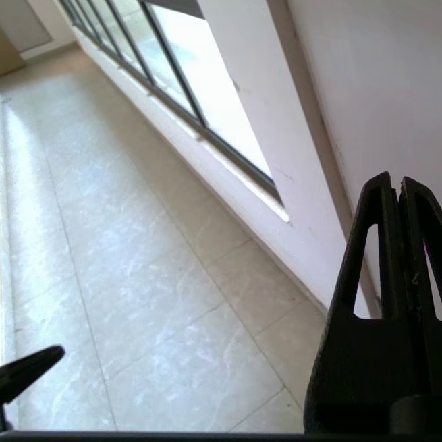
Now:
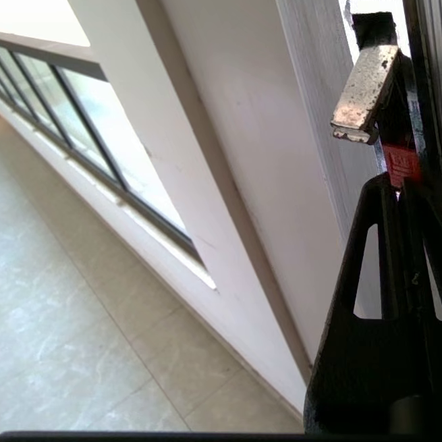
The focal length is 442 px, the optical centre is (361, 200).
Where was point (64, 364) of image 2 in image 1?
[150, 281]
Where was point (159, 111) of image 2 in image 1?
[254, 45]
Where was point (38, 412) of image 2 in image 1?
[130, 319]
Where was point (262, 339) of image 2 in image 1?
[331, 270]
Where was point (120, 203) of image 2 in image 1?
[199, 138]
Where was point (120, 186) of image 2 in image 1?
[199, 123]
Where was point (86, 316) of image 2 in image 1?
[167, 241]
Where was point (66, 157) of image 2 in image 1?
[148, 94]
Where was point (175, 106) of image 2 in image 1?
[272, 40]
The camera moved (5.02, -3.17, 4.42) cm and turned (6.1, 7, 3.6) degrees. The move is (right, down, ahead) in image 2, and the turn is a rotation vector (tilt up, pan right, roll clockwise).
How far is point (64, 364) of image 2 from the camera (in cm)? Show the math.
Same point in image 1: (150, 281)
Lens distortion: too large to triangulate
Estimated depth ≈ 202.5 cm
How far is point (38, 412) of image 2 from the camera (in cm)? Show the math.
Same point in image 1: (130, 319)
Lens distortion: too large to triangulate
Estimated depth ≈ 184.4 cm
